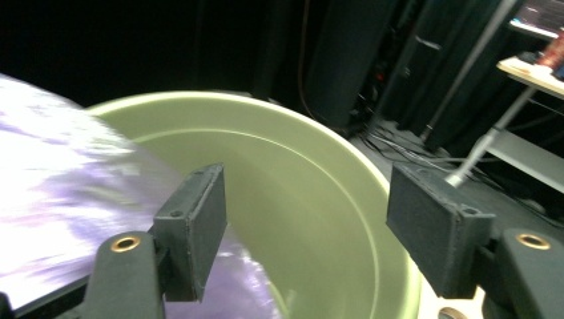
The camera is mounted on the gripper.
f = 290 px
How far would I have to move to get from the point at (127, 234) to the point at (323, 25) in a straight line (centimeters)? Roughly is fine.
Approximately 146 centimeters.

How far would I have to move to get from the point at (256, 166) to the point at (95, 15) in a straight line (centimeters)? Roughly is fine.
Approximately 122 centimeters.

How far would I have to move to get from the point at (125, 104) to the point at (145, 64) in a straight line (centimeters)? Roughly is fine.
Approximately 129 centimeters.

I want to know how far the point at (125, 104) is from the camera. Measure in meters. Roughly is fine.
Approximately 0.20 meters.

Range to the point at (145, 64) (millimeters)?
Approximately 1311 millimeters.

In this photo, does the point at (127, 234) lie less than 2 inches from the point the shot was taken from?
No.

